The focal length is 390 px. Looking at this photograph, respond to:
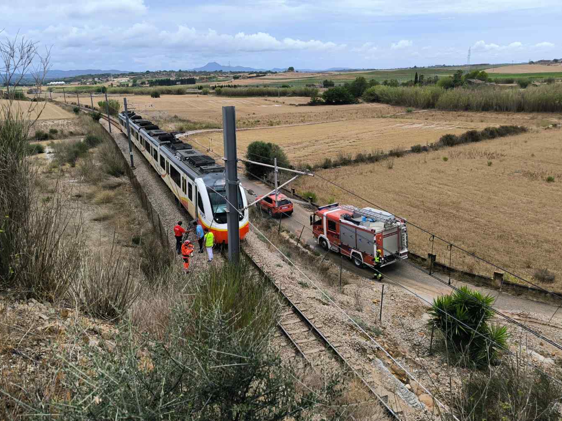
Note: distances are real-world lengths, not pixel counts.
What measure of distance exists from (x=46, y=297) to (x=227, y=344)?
3830 mm

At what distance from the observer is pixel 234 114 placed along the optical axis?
799cm

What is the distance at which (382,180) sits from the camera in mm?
30280

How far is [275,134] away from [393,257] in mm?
39283

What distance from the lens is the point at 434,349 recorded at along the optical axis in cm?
989

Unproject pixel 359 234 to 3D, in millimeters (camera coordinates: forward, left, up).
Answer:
(16053, -3164, -974)

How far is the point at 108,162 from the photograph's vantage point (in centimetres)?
2499

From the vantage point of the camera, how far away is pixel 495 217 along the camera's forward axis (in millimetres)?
22049

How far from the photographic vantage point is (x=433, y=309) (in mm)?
10558

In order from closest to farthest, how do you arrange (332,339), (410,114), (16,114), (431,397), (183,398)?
1. (183,398)
2. (16,114)
3. (431,397)
4. (332,339)
5. (410,114)

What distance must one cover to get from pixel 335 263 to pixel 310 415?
13.3 m

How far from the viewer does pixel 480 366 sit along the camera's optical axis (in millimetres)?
9376

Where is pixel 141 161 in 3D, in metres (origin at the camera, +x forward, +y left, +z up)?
(28.75, 10.39, 3.69)

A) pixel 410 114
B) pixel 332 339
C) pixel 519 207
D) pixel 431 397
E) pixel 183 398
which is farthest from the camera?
pixel 410 114

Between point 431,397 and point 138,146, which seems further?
point 138,146

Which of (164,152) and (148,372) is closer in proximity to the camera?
(148,372)

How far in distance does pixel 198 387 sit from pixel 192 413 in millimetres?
248

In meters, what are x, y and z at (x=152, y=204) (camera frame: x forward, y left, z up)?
(18.79, 6.27, 0.31)

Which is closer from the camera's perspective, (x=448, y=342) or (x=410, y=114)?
(x=448, y=342)

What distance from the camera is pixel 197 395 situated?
3.39 meters

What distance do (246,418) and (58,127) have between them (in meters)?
53.0

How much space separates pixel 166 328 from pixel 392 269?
13.3 m

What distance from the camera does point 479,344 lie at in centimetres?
962
